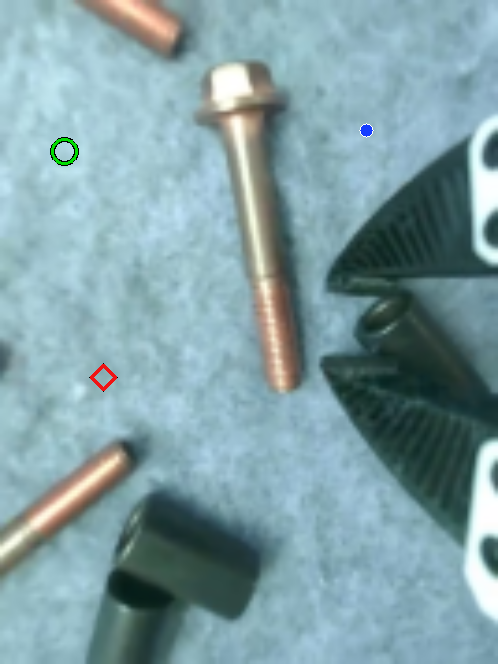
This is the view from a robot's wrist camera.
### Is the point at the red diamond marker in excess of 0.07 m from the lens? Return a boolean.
true

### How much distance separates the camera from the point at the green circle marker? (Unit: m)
about 0.106 m

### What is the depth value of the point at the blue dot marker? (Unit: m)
about 0.115 m

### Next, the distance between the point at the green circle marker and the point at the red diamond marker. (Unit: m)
about 0.053 m

